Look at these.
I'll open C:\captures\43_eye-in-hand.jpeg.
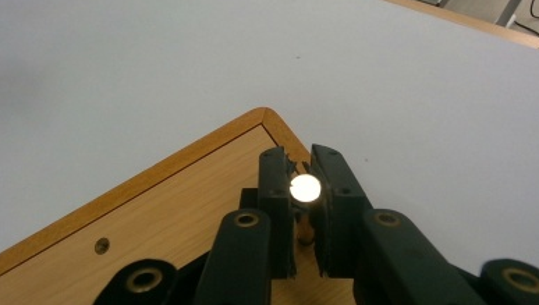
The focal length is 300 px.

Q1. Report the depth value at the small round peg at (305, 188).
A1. 0.088 meters

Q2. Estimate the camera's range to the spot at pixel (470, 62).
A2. 0.240 meters

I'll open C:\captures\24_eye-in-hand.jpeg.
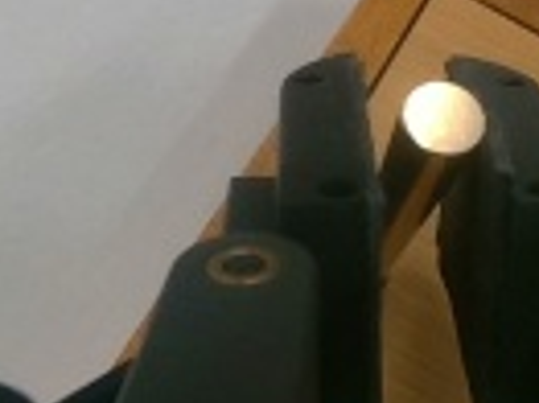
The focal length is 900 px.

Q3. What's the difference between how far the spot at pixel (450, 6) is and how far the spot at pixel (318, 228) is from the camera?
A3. 0.056 meters

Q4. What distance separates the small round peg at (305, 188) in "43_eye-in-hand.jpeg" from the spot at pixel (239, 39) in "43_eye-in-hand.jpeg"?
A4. 0.219 meters

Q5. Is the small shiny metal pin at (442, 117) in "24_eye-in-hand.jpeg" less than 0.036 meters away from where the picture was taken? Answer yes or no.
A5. No

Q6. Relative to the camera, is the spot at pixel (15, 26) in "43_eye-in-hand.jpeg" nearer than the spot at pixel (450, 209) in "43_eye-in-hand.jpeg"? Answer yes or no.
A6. No

